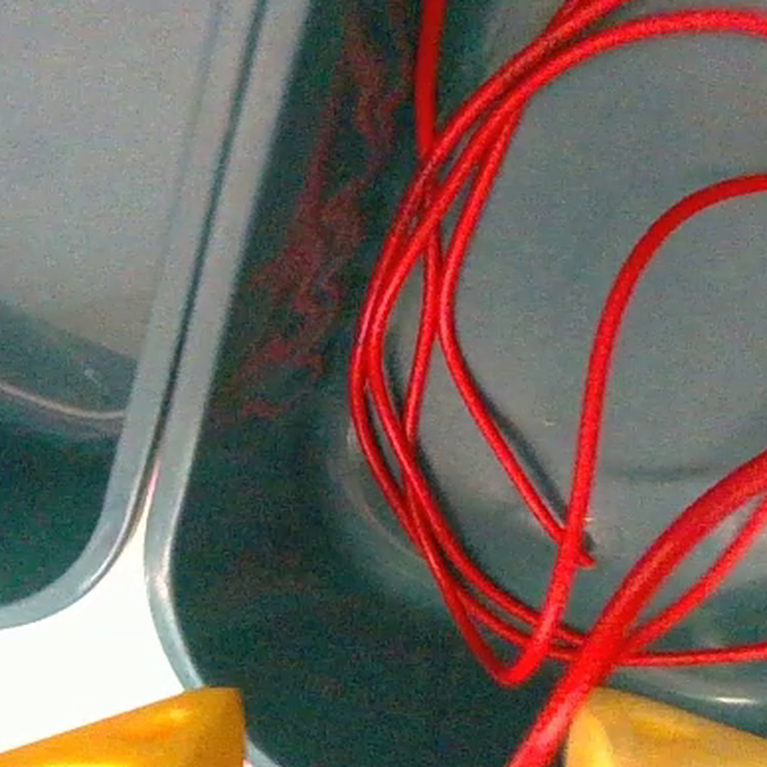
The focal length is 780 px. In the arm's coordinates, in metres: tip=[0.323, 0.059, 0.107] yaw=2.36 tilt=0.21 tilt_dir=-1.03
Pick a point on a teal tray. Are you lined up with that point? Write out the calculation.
Teal tray: pixel (261, 627)
Where the gripper would land: (483, 447)
Error right in the picture ≈ -0.039 m
Error up in the picture ≈ -0.026 m
Picture right, in the arm's axes = (cos(yaw), sin(yaw)) = (cos(2.36), sin(2.36)) = (-0.710, 0.704)
Picture up, in the arm's axes = (-sin(yaw), cos(yaw)) = (-0.704, -0.710)
Move = error right * picture right + error up * picture up = -0.039 * (-0.710, 0.704) + (-0.026) * (-0.704, -0.710) = (0.046, -0.009) m
Target = tip + move = (0.323, 0.059) + (0.046, -0.009) = (0.369, 0.050) m
Length of the move = sqrt(0.046^2 + (-0.009)^2) = 0.047 m
Lined up (within 0.02 m)? 0.047 >= 0.02, so no
